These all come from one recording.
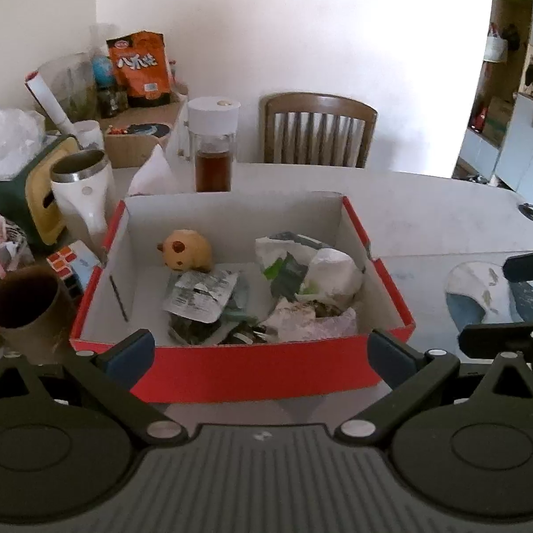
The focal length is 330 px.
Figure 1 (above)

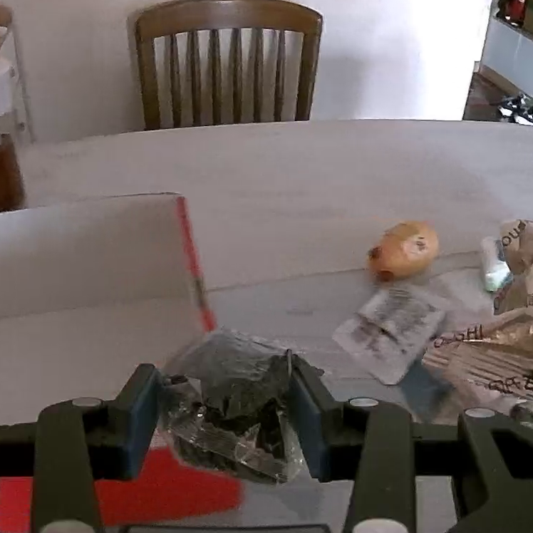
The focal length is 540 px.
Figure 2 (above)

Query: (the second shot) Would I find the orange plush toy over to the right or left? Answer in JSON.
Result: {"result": "right"}
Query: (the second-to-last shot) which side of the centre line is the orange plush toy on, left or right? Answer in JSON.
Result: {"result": "left"}
